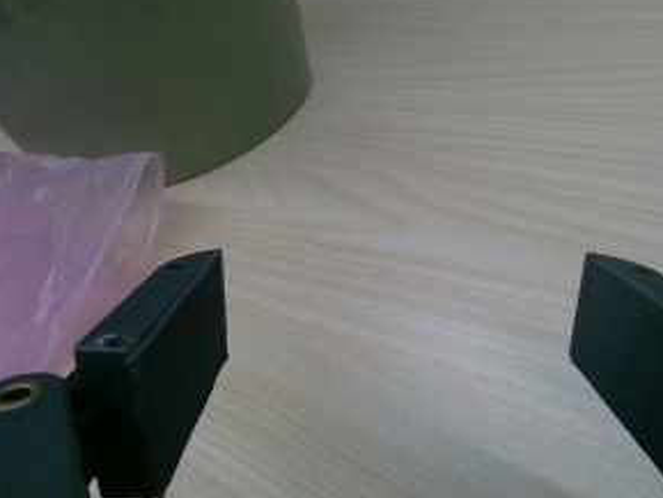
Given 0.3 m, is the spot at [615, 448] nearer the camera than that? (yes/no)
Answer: yes
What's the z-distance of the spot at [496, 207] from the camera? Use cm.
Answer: ~18.2 cm
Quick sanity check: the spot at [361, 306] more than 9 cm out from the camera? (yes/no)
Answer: yes
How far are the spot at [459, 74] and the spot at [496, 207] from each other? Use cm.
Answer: ~10.9 cm
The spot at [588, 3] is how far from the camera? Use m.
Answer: ~0.285 m
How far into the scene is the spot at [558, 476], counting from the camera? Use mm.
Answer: ~114 mm
